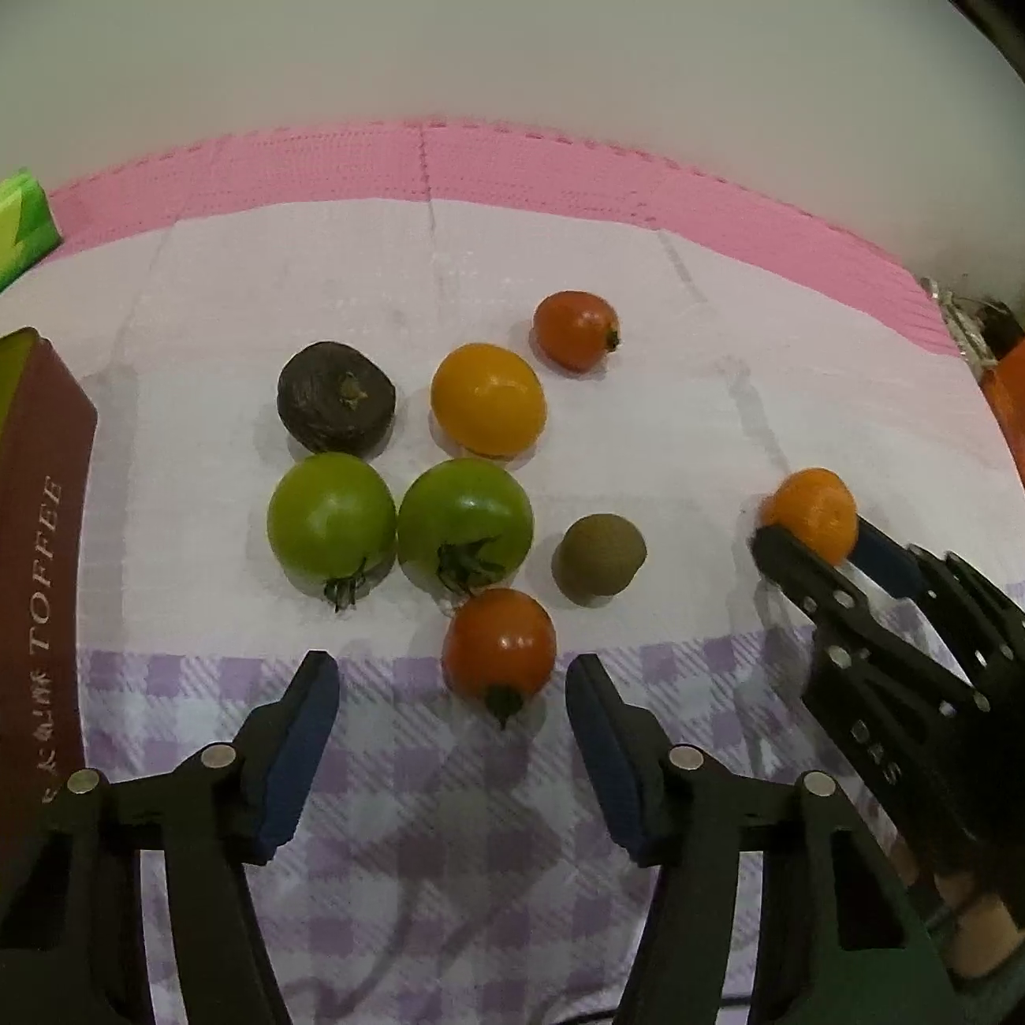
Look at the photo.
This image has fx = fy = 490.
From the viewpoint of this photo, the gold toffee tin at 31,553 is 10.7 centimetres away.
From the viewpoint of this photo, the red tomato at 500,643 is 11.2 centimetres away.
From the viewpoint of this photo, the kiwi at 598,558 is 13.1 centimetres away.
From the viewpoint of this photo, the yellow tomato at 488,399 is 14.2 centimetres away.
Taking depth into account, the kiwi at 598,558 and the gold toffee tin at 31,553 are 17.1 centimetres apart.
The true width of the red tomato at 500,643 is 2.9 centimetres.
